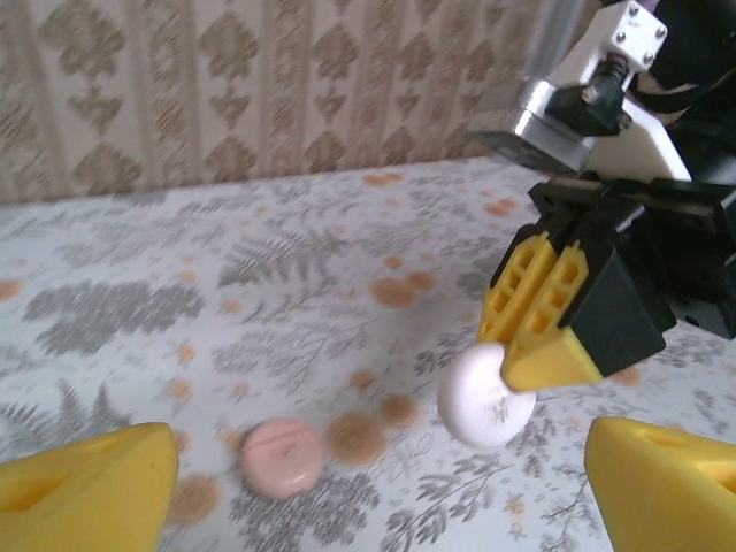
### What's farther from the viewpoint: the white disc at [483, 397] or the spot at pixel [119, 303]?
spot at pixel [119, 303]

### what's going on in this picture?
a robot arm with yellow fingers is holding a round white object above a floral-patterned surface, with a round pink object lying nearby and patterned wallpaper behind.

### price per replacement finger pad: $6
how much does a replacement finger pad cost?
$6 each

### State how much farther from the camera the pink disc at [280, 457] is than the spot at pixel [626, 48]. Report lengths in meters. Round it.
0.11

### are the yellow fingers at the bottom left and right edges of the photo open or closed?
open, spread wide apart

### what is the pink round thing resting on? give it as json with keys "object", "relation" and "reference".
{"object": "pink round thing", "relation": "on", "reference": "floral-patterned surface"}

